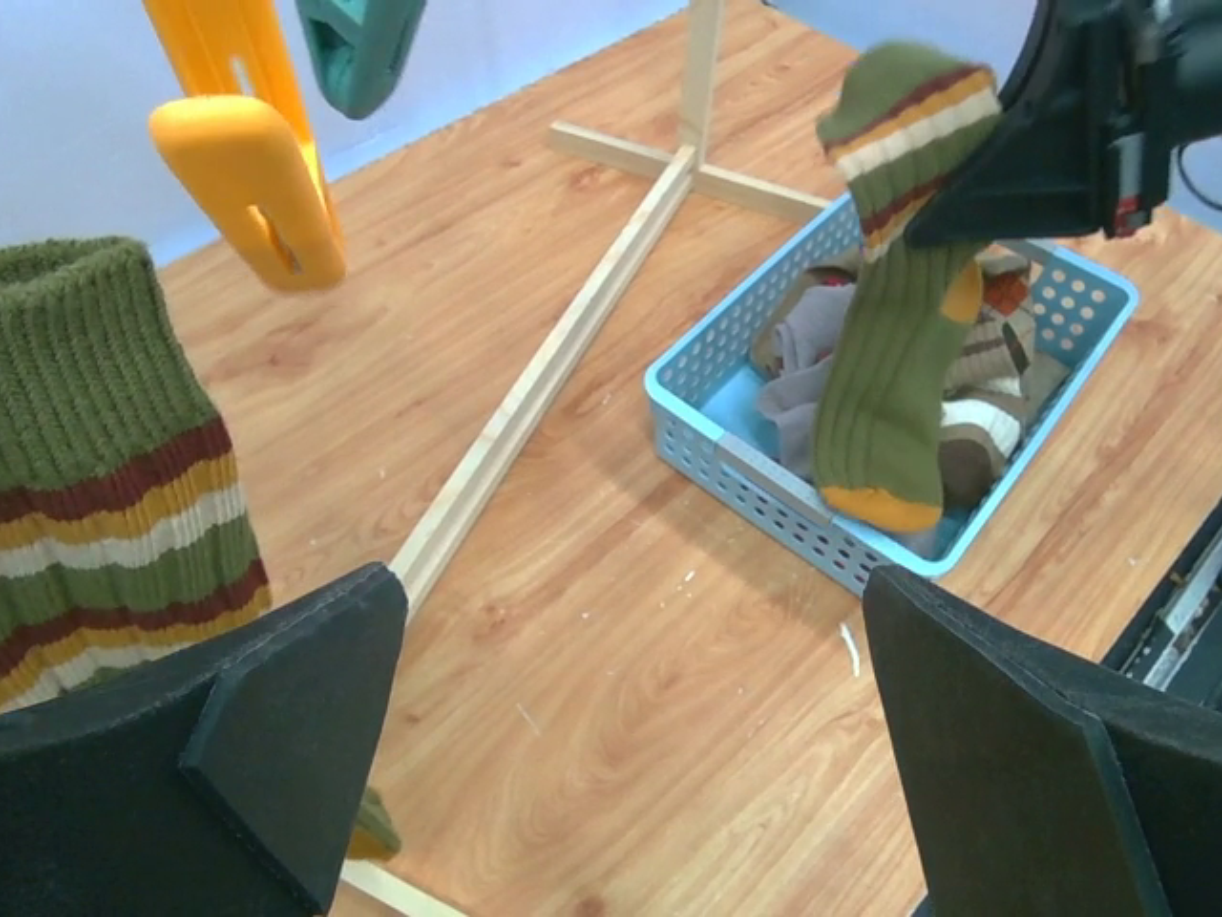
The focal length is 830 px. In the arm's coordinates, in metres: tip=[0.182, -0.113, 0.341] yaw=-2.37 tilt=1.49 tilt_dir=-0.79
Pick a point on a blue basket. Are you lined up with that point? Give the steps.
Blue basket: at (724, 461)
Spot straight below the gripper: (633, 881)
Gap right in the image ≈ 0.051 m
Gap up in the image ≈ 0.220 m
Image right, in the arm's axes = (cos(yaw), sin(yaw)) = (cos(-2.37), sin(-2.37)) = (-0.717, -0.697)
Image up, in the arm's axes = (-sin(yaw), cos(yaw)) = (0.697, -0.717)
Move = gap right × image right + gap up × image up = 0.051 × (-0.717, -0.697) + 0.220 × (0.697, -0.717) = (0.117, -0.193) m
New position = tip + move = (0.182, -0.113) + (0.117, -0.193) = (0.299, -0.306) m
Distance to move = √(0.117² + (-0.193)²) = 0.226 m
Lined up (within 0.02 m)? 0.226 ≥ 0.02, so no
